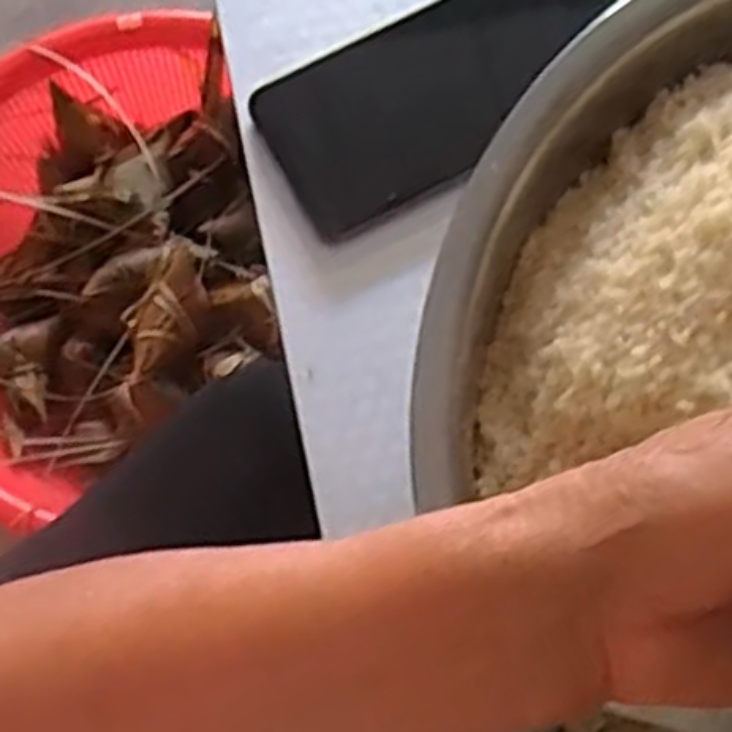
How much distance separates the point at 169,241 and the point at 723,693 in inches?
28.33

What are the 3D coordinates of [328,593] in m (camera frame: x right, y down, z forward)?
(-0.009, 0.055, 0.257)

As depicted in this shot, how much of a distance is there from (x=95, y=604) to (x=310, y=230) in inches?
9.31

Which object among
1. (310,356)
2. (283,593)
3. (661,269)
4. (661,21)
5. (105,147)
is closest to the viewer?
(283,593)

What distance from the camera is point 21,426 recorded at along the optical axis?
0.887 meters

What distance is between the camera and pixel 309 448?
0.433m

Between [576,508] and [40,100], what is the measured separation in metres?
0.789

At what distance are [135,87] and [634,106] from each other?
25.51 inches

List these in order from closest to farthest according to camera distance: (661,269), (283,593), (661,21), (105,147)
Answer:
1. (283,593)
2. (661,269)
3. (661,21)
4. (105,147)

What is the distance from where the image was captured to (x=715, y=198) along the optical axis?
1.131ft

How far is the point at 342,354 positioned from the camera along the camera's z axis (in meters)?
0.452

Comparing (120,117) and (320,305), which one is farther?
(120,117)

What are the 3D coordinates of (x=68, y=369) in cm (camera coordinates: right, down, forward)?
(-25.6, 0.3, 92.6)

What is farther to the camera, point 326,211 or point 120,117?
point 120,117

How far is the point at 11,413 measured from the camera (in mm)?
882

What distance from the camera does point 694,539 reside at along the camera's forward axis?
23.6 centimetres

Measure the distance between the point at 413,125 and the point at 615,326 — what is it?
174mm

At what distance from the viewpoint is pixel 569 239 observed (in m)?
0.382

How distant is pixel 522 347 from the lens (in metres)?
0.370

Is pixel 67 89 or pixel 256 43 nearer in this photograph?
pixel 256 43

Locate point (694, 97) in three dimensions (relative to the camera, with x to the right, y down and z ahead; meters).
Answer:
(0.114, -0.093, 0.383)

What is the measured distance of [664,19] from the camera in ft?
1.244

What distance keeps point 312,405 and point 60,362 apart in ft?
1.776
